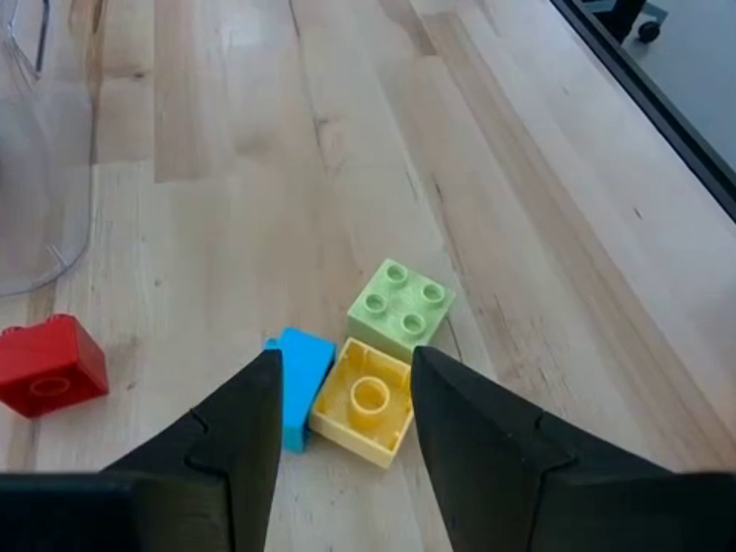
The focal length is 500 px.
the red block located at (x=42, y=365) distance (gripper tips) ... 0.115m.
